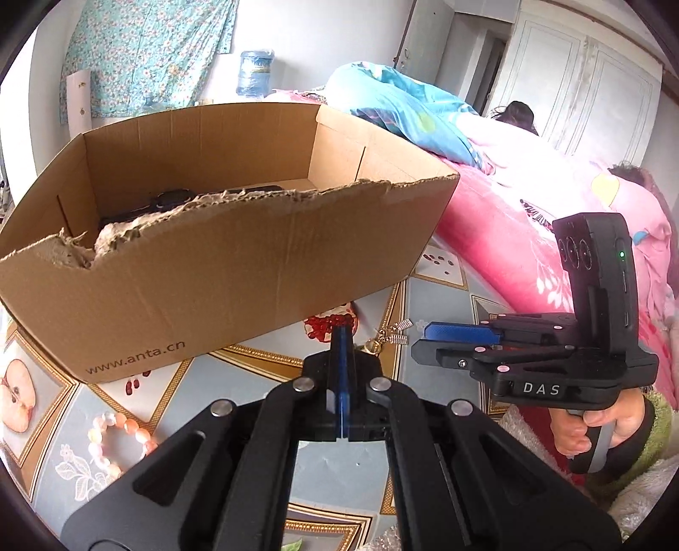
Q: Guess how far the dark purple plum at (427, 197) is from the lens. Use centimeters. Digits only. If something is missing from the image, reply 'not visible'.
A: not visible
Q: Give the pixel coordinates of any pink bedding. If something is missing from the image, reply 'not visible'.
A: (530, 178)
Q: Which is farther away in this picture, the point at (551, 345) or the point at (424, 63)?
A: point at (424, 63)
